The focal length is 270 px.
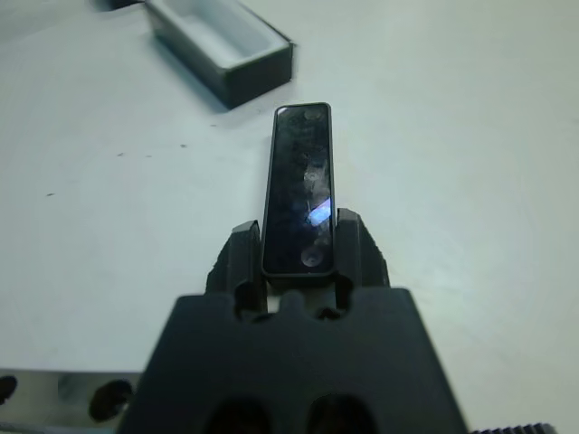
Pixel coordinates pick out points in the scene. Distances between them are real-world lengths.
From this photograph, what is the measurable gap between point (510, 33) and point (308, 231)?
24.3cm

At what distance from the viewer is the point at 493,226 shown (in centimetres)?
12.3

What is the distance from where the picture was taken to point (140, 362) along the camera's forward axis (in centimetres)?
9.3

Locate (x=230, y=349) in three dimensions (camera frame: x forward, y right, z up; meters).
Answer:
(0.052, -0.013, -0.023)

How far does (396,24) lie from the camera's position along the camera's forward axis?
0.20 meters

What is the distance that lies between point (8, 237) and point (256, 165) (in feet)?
0.37

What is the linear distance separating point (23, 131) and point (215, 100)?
107 millimetres

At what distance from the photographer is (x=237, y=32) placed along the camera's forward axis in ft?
0.54

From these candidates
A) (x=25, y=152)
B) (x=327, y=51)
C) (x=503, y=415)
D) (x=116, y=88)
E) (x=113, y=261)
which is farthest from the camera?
(x=327, y=51)

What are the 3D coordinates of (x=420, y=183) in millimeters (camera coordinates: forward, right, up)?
(134, 60, 24)

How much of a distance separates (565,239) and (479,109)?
3.42 inches

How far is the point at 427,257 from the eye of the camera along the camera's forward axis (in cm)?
11.5

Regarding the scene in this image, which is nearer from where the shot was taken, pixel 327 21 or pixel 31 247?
pixel 31 247

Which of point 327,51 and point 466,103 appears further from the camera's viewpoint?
point 327,51

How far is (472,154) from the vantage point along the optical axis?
0.468 ft

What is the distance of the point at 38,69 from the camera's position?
17.0cm

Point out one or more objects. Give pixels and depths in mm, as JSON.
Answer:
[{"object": "box", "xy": [223, 44], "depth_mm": 174}]

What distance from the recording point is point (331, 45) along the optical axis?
0.612 feet
